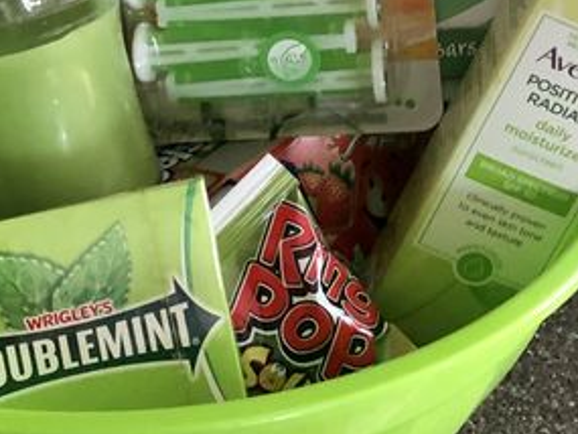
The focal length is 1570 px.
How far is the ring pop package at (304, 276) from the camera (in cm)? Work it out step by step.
Edges: (223, 185), (347, 377)
Physical size ≈ 7.1 cm
Apparent size = √((347 − 223)² + (377 − 185)²) = 229 px
Distance from the camera = focal length × physical size ÷ apparent size = 1570 × 7.1 ÷ 229 = 48.7 cm
